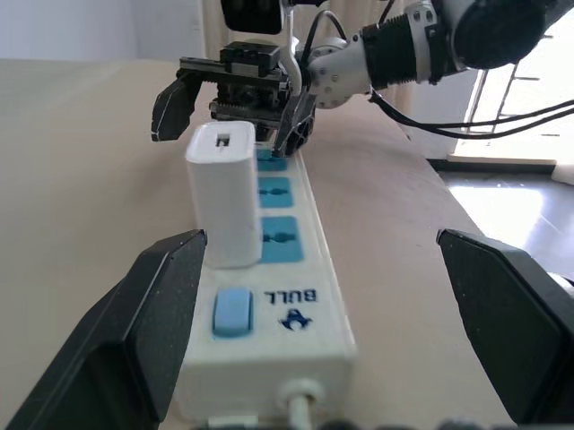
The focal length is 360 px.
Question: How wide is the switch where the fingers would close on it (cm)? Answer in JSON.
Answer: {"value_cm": 1.3}

